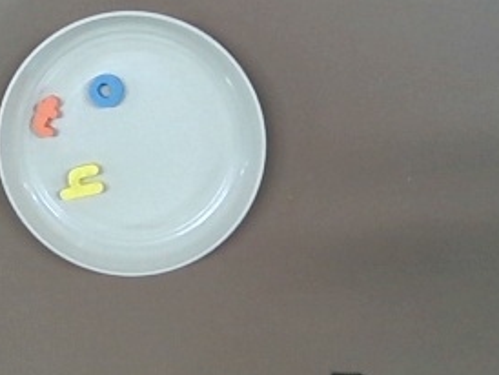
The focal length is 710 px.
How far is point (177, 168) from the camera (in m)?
0.542
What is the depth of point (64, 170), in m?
0.541
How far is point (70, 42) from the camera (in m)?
0.515
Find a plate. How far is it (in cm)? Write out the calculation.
Location: (130, 130)
Endpoints: (131, 11), (131, 275)
Apparent size = 275 - 11 = 264 px
Physical size: about 19.9 cm
Distance = focal length * physical size / apparent size = 710 * 19.9 / 264 = 53.5 cm
